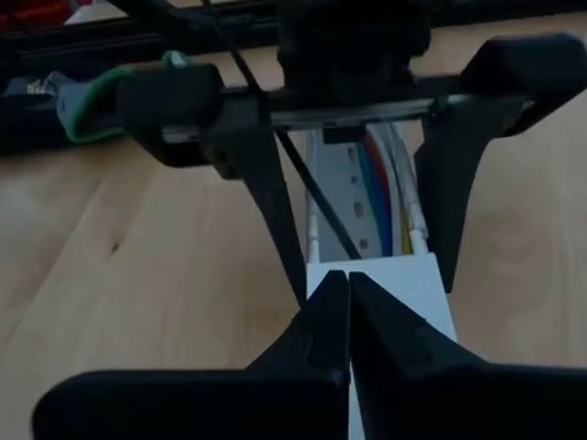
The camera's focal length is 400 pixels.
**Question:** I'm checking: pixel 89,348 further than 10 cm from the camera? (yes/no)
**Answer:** Yes

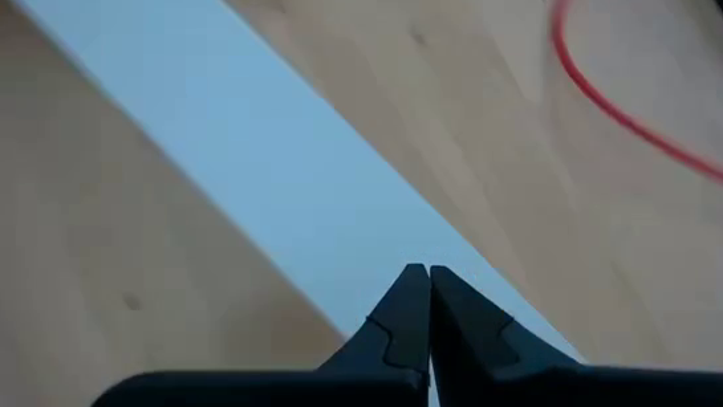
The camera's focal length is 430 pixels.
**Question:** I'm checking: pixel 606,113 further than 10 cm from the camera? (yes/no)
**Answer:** Yes

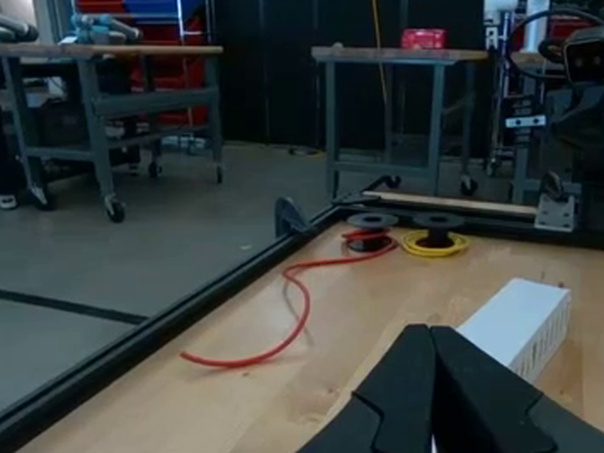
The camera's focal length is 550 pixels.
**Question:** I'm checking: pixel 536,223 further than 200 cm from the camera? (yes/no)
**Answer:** No

